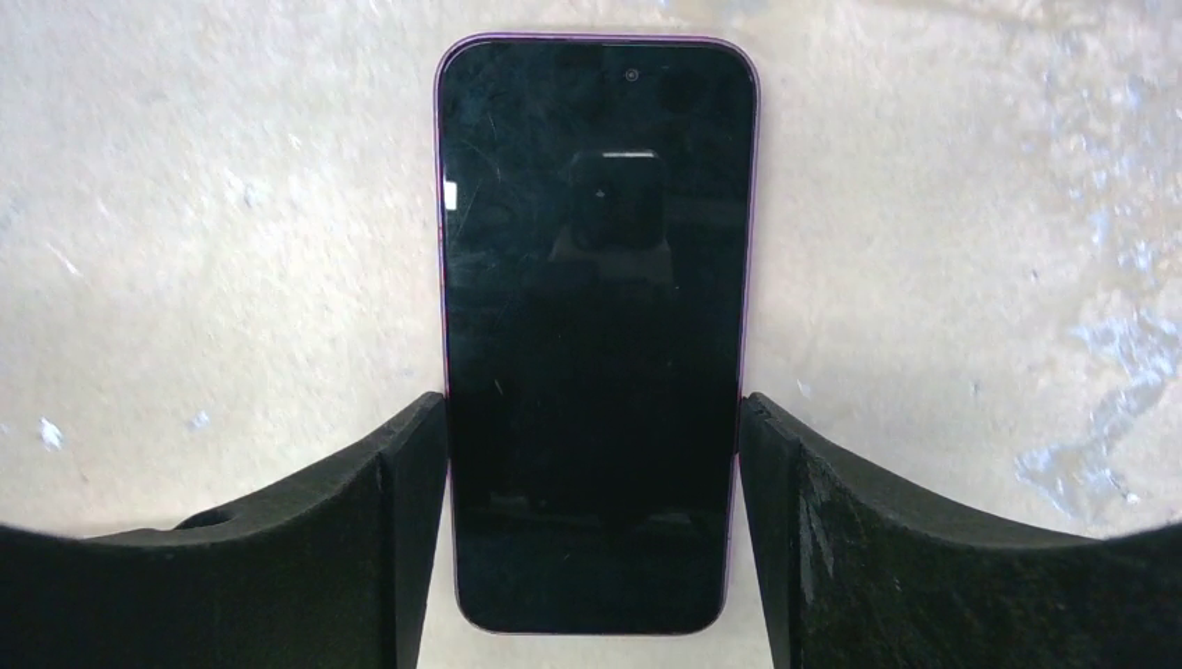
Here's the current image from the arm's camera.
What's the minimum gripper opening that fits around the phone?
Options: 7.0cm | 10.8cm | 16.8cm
7.0cm
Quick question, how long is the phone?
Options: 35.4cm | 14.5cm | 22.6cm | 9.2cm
14.5cm
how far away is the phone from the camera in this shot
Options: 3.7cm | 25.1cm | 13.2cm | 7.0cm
13.2cm
